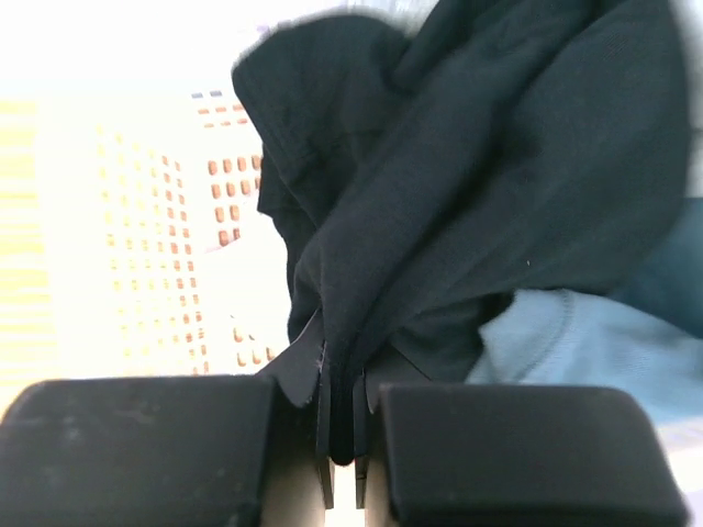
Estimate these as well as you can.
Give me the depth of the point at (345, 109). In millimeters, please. Approximately 200 millimeters.
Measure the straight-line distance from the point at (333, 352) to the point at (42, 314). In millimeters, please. Approximately 257 millimeters.
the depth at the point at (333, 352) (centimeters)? Roughly 9.5 centimeters from the viewpoint.
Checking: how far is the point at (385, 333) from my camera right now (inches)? I'd estimate 4.3 inches.
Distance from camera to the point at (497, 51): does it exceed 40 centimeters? nope
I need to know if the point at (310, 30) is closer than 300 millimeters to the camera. yep
